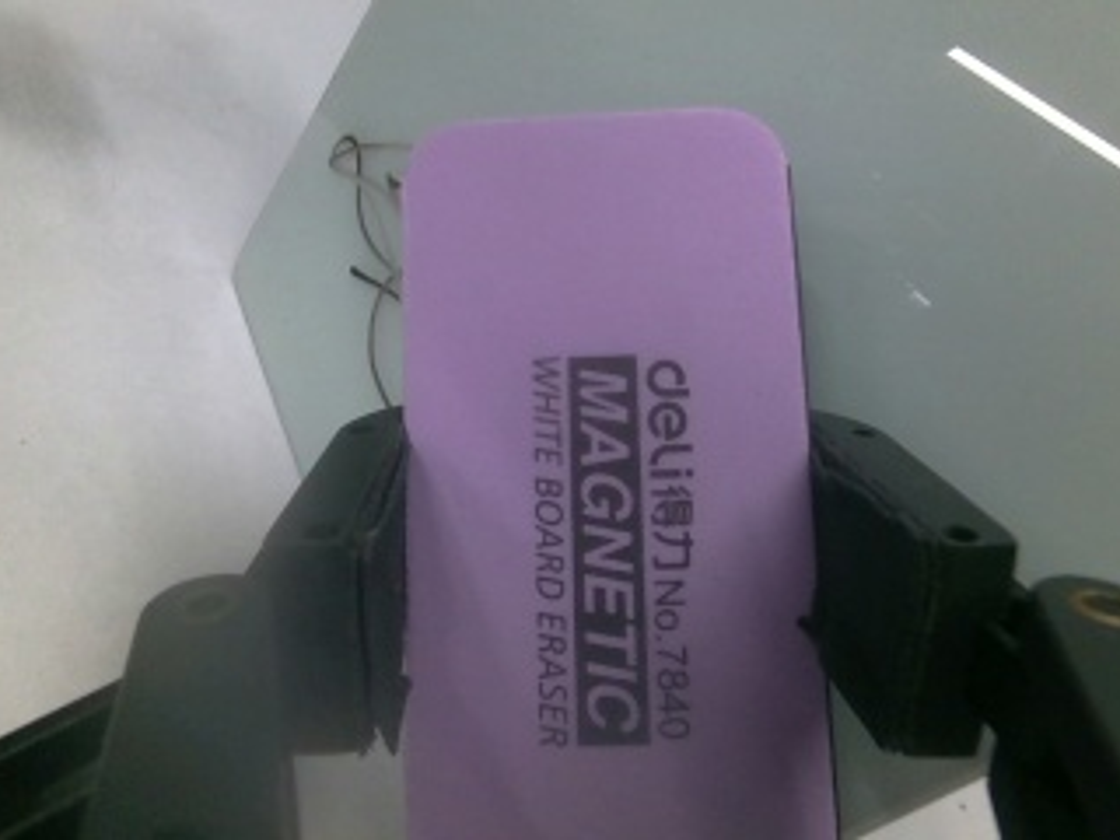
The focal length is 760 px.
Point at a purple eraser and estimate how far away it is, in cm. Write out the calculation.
Position in the image: (621, 715)
Edges: (411, 476), (806, 476)
Span in pixels = 806 − 411 = 395 px
Actual span ≈ 4.4 cm
Distance = focal length × actual span / span in pixels = 760 × 4.4 / 395 = 8.5 cm
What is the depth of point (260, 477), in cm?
20.5
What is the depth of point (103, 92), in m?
0.291
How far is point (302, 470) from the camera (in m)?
0.207
